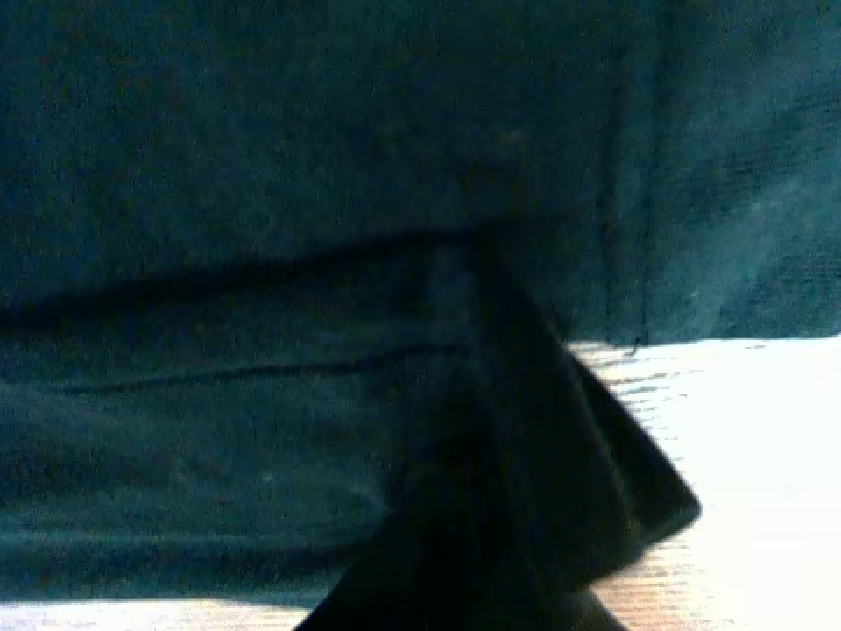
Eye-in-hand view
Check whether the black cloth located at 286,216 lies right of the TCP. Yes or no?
no
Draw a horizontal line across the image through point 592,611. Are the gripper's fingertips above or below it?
above
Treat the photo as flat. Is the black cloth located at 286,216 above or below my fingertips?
above
